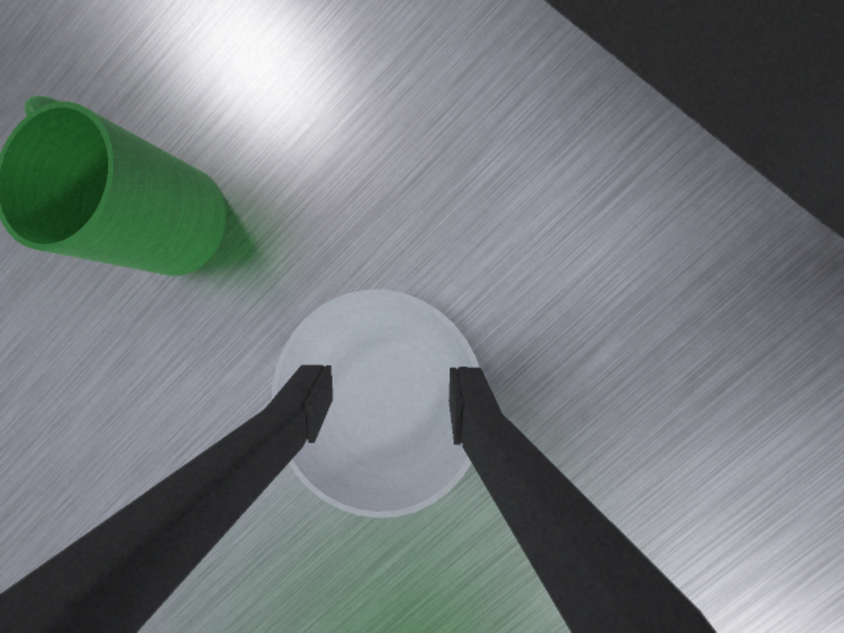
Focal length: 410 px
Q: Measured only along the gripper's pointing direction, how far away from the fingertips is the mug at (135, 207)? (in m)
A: Around 0.079 meters forward.
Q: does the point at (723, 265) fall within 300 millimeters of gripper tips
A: yes
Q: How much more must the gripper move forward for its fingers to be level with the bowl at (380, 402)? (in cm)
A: Still 7.4 centimeters.
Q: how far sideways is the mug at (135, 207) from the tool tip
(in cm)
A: Best guess: 13.0 centimeters to the left.
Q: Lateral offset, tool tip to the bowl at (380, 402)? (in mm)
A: 12 millimeters to the left, approximately.
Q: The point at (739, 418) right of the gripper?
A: yes
